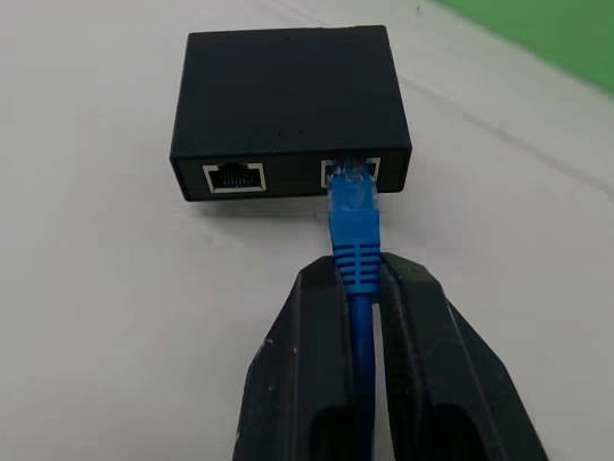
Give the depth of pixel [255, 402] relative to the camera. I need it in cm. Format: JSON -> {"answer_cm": 6.2}
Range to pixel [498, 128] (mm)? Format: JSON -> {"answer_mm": 164}
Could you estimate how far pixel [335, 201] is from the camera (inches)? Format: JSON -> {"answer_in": 3.9}
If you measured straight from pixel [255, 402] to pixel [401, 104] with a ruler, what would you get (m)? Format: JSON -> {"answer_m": 0.079}
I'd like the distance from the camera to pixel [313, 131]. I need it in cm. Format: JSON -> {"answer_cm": 10.4}
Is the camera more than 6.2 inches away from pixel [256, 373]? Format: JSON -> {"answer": false}
